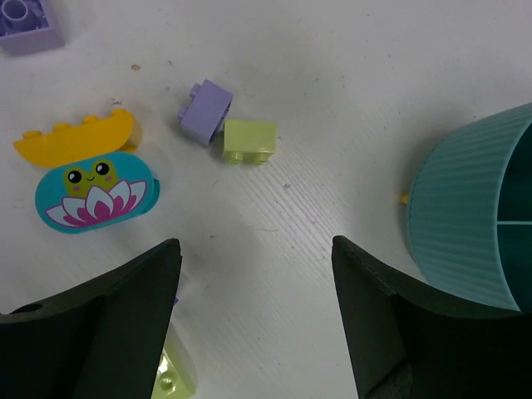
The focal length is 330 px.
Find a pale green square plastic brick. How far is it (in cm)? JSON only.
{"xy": [248, 139], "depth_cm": 20.0}
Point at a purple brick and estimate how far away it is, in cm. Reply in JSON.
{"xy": [202, 118], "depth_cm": 19.5}
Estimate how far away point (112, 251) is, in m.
0.213
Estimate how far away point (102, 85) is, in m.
0.213
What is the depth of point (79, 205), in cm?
18.1
